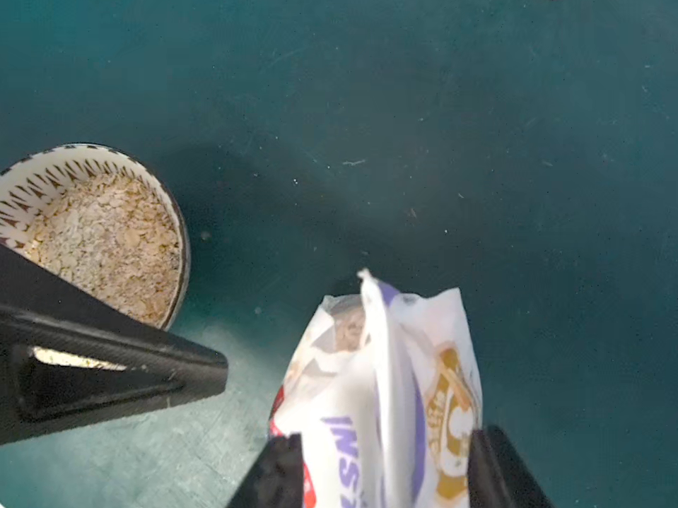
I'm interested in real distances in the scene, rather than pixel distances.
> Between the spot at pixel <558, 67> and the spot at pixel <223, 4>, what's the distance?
About 22.9cm apart.
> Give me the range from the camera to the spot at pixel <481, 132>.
Its depth is about 29.5cm.
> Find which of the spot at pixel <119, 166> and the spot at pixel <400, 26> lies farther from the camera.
The spot at pixel <400, 26>, I'd say.
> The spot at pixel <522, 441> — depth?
I'd say 27.6cm.
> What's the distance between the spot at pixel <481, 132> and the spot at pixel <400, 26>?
Estimated: 8.7cm.
